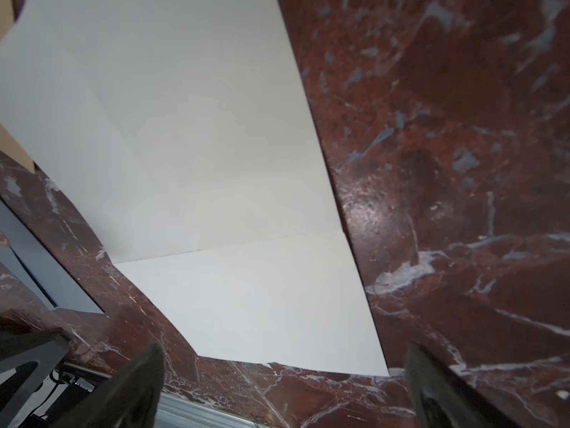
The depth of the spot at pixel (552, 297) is 4.2 inches.
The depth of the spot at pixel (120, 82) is 4.5 inches.
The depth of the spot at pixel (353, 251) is 5.0 inches.
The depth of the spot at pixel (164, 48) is 3.9 inches.
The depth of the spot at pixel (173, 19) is 3.7 inches.
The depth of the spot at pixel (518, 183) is 3.5 inches.
